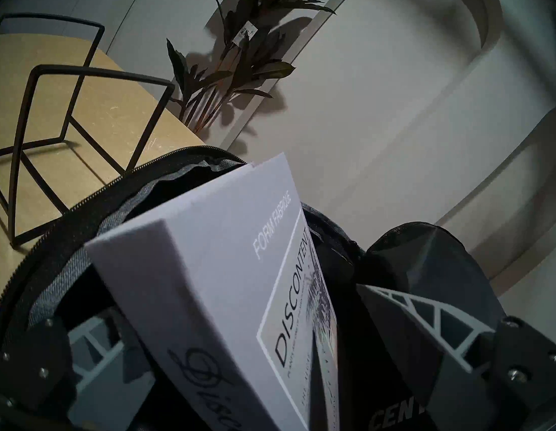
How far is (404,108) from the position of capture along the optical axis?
1366 millimetres

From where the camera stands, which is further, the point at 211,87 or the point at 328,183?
the point at 328,183

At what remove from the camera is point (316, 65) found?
1.41 m

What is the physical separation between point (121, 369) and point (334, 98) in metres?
1.63

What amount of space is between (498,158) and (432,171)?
386 mm

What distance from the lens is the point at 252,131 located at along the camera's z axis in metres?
1.64

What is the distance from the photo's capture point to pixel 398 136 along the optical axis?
4.657 feet

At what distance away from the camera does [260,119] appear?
1597mm

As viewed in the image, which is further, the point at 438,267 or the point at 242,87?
the point at 242,87

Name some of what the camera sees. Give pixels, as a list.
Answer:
- book [234, 286]

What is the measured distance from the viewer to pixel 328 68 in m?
1.40

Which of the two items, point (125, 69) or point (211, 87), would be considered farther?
point (125, 69)

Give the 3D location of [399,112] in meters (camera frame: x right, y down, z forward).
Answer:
(0.722, -0.620, 1.380)

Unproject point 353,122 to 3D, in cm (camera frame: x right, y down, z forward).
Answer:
(46.2, -57.7, 146.6)

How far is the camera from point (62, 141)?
0.25 metres

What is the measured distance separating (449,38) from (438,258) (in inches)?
65.44

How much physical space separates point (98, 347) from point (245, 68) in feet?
4.67

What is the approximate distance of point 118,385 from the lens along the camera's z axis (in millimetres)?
63
